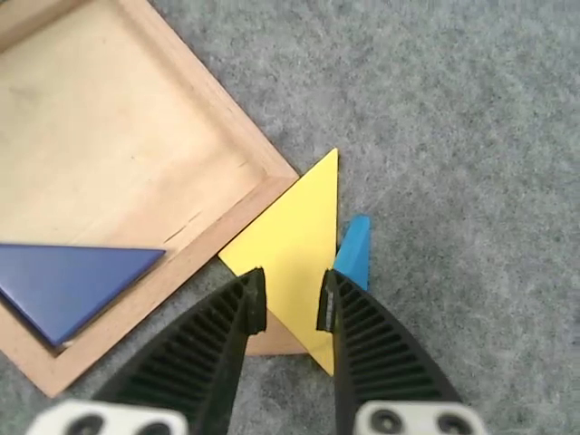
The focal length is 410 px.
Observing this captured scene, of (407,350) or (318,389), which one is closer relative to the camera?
(407,350)

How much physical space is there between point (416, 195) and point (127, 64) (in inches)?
5.51

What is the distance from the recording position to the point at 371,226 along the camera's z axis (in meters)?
0.19

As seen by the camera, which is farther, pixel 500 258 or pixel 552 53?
pixel 552 53

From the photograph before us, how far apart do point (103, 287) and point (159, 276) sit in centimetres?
1.9

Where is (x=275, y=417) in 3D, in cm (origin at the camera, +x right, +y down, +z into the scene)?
(-1.0, 8.1, 16.6)

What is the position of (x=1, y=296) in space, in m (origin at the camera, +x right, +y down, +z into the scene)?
(-0.102, 0.027, 0.139)

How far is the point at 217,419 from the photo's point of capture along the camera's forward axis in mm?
85

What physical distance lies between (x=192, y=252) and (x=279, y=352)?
5.3 cm

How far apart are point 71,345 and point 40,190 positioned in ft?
0.19

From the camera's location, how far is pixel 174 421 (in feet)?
0.23

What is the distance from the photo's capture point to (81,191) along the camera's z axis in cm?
15.6

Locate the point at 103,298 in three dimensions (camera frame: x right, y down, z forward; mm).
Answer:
(-70, 29, 146)

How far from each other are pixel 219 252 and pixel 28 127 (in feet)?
0.28

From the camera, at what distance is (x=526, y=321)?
203 millimetres

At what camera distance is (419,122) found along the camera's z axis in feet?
0.67

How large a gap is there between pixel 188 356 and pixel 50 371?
81 mm

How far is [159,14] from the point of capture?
0.577 ft

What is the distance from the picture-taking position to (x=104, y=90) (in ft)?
0.54

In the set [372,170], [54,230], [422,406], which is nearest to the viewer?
[422,406]

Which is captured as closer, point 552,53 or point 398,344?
point 398,344

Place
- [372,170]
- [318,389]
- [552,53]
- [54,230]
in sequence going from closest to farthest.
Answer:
[54,230], [318,389], [372,170], [552,53]

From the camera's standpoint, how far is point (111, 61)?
166 millimetres
